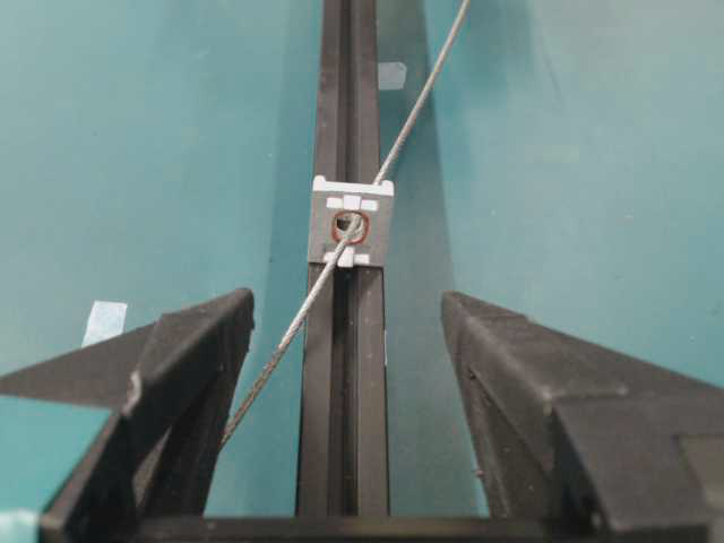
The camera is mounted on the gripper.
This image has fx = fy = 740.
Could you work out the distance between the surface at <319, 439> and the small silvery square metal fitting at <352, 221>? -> 5.2 centimetres
